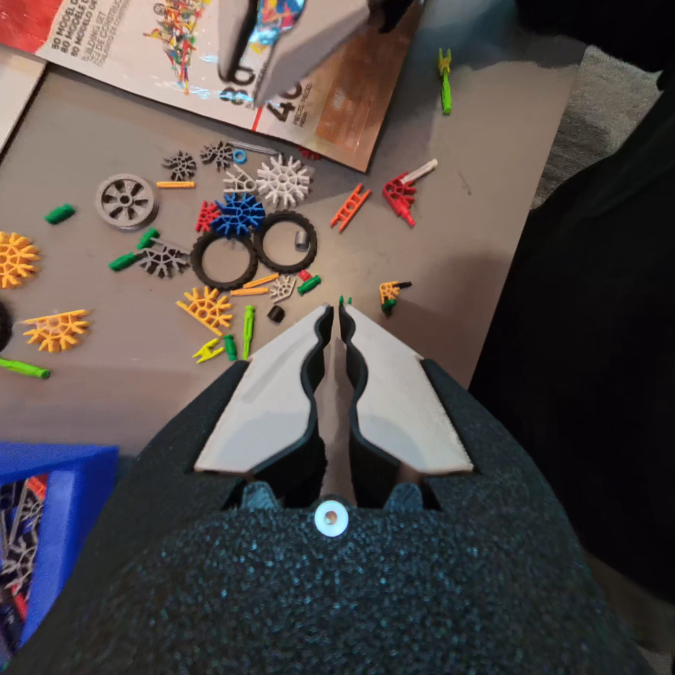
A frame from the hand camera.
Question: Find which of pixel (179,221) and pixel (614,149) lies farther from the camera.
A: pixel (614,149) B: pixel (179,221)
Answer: A

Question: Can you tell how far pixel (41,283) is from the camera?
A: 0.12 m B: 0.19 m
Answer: B

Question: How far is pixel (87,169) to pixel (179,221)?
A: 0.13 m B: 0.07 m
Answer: B

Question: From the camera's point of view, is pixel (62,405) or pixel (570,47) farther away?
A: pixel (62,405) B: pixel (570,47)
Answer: B

